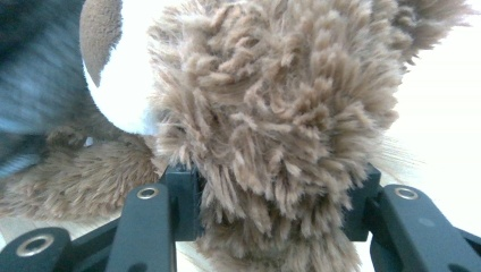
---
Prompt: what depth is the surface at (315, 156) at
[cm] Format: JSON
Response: {"value_cm": 6.6}

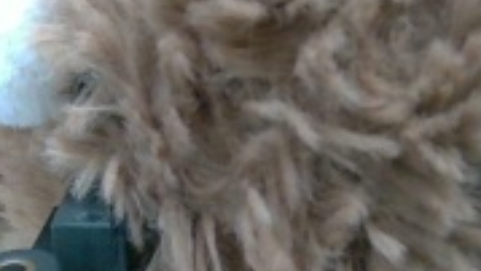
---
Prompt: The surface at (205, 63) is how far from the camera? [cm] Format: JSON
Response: {"value_cm": 7.0}

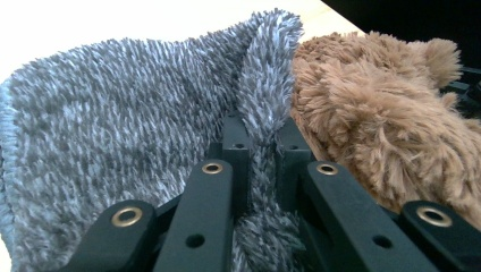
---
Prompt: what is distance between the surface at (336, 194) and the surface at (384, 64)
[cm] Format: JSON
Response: {"value_cm": 13.4}

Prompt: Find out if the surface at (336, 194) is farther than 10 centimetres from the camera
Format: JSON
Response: {"value": false}

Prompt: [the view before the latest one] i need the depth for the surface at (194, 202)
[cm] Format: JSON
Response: {"value_cm": 7.3}

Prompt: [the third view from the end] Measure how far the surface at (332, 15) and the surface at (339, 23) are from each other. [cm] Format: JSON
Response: {"value_cm": 0.3}

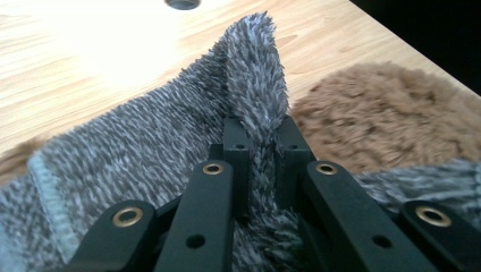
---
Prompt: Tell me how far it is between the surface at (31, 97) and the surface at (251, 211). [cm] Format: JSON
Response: {"value_cm": 25.0}

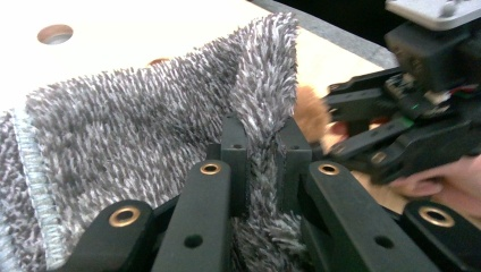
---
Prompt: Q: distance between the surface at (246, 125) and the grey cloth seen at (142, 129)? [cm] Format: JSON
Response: {"value_cm": 7.6}

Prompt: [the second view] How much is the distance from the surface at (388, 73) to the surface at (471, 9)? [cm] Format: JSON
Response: {"value_cm": 1.1}

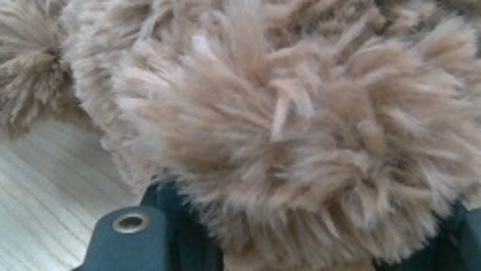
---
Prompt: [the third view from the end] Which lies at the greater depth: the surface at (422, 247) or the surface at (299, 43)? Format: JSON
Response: {"value": "surface at (299, 43)"}

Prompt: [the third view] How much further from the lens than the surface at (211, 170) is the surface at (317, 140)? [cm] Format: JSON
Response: {"value_cm": 5.6}

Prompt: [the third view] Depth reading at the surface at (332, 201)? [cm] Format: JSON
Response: {"value_cm": 6.3}

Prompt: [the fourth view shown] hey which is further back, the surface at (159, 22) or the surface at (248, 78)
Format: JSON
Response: {"value": "surface at (159, 22)"}

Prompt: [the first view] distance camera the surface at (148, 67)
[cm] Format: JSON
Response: {"value_cm": 7.8}

